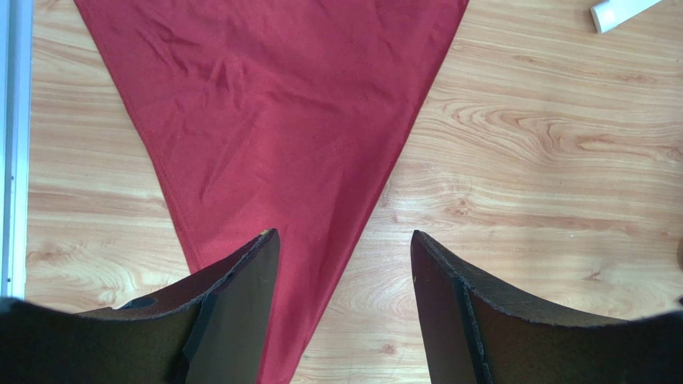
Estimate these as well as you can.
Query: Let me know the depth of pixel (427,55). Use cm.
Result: 35.6 cm
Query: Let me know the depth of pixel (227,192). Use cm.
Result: 33.2 cm
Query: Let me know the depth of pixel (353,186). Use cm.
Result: 35.2 cm
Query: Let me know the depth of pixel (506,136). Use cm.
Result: 37.9 cm
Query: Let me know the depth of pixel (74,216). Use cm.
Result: 31.1 cm
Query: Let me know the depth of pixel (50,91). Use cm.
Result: 30.1 cm
